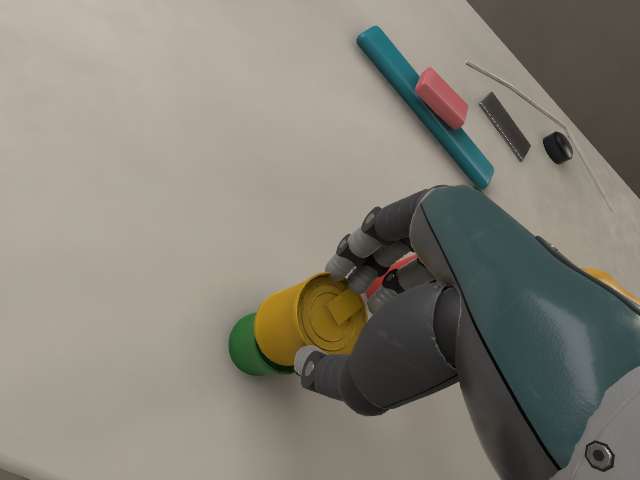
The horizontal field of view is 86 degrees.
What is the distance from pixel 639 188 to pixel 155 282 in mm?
3164

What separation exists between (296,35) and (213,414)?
43.4cm

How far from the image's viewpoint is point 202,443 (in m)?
0.241

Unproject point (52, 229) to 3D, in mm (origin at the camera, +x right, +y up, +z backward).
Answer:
(-183, 7, -236)

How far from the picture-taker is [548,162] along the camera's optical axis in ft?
2.436

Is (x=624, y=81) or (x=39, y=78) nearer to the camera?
(x=39, y=78)

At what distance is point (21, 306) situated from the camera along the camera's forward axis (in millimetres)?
214

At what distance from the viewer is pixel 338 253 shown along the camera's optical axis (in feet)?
0.644

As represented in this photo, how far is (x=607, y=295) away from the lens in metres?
0.073

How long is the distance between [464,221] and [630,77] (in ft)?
8.656

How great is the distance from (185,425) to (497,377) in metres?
0.234

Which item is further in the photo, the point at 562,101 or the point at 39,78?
the point at 562,101

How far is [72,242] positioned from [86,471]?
0.472 ft

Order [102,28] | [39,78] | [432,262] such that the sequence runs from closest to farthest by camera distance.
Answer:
[432,262] → [39,78] → [102,28]

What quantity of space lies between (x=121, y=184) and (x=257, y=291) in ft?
0.448

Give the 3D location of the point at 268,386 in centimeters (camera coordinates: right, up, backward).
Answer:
(-4.1, -11.7, -27.7)

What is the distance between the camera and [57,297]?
0.739 feet

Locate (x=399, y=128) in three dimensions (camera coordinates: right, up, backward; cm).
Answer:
(11.3, 15.9, -49.3)

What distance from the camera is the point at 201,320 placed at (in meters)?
0.267

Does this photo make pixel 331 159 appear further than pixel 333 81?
No

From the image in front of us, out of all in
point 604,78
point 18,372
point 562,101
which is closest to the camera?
point 18,372

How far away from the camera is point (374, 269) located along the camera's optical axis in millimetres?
205

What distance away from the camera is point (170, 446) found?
23.0 centimetres
